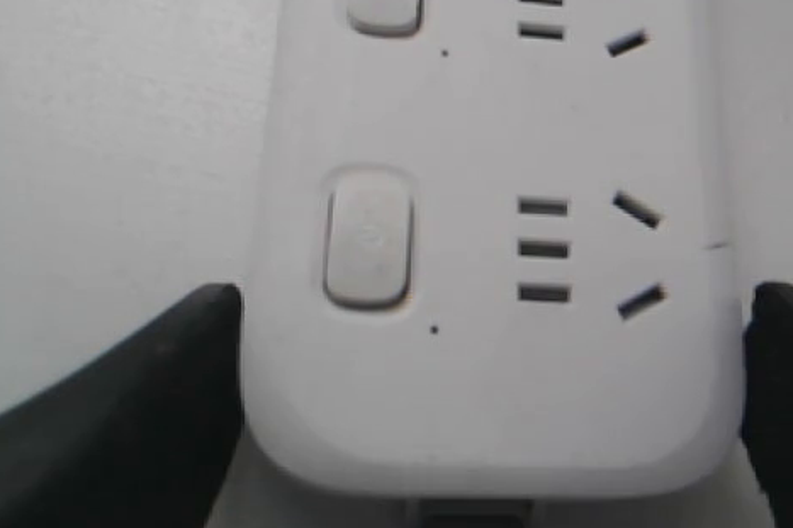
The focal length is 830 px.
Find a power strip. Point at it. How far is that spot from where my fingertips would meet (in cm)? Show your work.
Where the fingertips would meet: pixel (502, 378), depth ≈ 12.0 cm
Power strip: pixel (496, 308), depth ≈ 11.6 cm
Forward = object depth - fingertip depth = 11.6 - 12.0 = -0.4 cm
Right of the fingertips ≈ -0.1 cm
Down from the fingertips ≈ -1.1 cm
Total distance = sqrt(forward^2 + right^2 + down^2) = sqrt((-0.4)^2 + (-0.1)^2 + (-1.1)^2) = 1.2 cm
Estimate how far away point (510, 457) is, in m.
0.11
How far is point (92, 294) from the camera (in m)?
0.13
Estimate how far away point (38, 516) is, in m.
0.06
